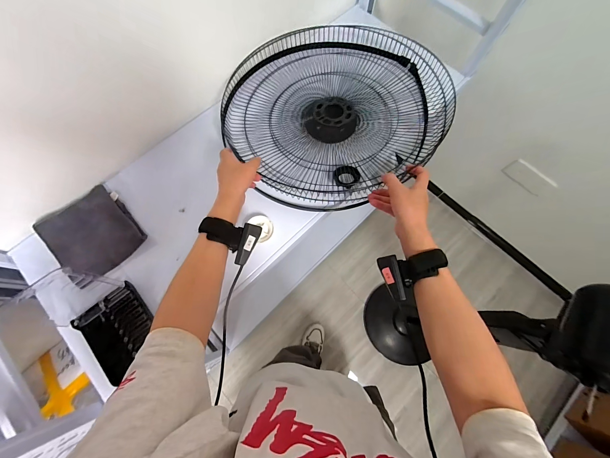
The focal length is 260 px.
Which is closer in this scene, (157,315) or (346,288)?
(157,315)

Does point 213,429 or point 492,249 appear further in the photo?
point 492,249

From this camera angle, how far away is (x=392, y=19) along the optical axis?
3.577ft

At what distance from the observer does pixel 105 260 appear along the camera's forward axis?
1.739 feet

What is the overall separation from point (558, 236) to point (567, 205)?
172 mm

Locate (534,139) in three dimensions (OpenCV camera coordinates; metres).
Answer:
(0.976, -0.382, 1.118)

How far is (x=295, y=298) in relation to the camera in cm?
140.9

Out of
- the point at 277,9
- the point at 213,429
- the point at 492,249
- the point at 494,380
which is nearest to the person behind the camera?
the point at 213,429

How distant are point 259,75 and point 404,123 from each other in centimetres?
39.3

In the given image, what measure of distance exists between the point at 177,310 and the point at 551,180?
1.392m

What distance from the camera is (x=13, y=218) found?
526 millimetres

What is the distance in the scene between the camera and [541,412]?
1.248 metres

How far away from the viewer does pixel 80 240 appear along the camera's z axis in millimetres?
531

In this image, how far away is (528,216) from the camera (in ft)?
4.085

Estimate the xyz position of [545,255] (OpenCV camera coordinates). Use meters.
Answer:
(1.132, 0.126, 1.238)

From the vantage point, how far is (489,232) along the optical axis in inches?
57.83

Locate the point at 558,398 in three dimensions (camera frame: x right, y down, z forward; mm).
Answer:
(1117, 748, 1159)

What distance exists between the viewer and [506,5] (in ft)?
1.804

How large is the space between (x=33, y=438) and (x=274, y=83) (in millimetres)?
784

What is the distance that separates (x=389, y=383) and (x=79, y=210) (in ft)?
4.510

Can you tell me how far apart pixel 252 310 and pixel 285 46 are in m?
1.040

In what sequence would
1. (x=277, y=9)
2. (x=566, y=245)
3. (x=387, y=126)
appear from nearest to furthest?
(x=387, y=126) < (x=277, y=9) < (x=566, y=245)
